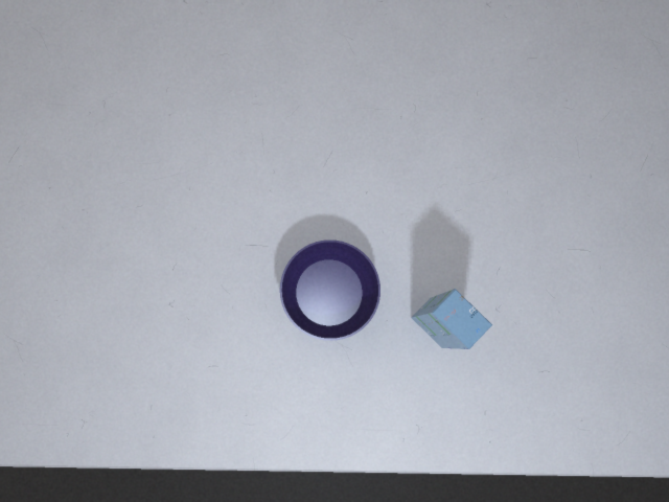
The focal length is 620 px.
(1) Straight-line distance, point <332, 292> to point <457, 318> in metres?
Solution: About 0.13 metres.
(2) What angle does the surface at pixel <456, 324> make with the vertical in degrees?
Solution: About 89°.
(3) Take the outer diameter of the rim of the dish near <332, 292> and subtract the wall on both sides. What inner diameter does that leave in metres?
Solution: About 0.08 metres.
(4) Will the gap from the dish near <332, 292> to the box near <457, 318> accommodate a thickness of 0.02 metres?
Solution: Yep.
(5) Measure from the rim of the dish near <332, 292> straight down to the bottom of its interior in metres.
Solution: About 0.03 metres.
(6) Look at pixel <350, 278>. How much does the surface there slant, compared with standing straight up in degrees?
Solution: About 89°.
